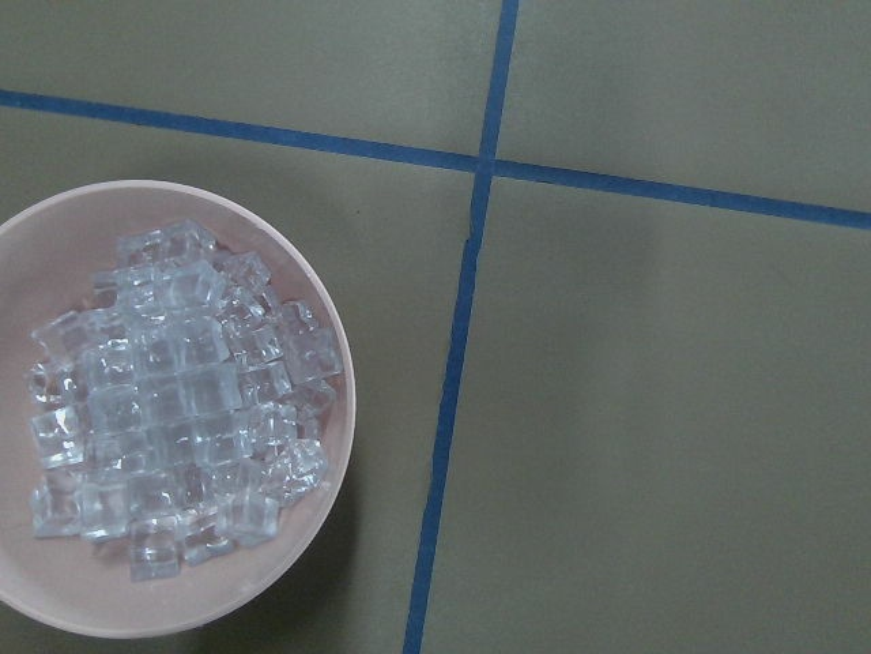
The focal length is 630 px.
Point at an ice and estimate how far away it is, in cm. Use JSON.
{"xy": [153, 534], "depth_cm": 31.9}
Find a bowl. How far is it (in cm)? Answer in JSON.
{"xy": [71, 585], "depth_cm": 29.9}
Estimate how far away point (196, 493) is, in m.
0.32
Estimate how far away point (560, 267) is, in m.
0.38
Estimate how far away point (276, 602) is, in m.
0.37
